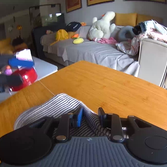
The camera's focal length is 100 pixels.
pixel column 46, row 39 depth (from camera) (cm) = 205
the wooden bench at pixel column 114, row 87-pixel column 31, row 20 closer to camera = wooden bench at pixel column 114, row 87
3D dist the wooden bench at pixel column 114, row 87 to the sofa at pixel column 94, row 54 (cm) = 73
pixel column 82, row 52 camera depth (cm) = 110
